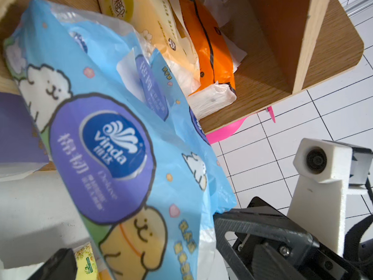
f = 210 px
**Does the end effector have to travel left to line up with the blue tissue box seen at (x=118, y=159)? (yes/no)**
Yes.

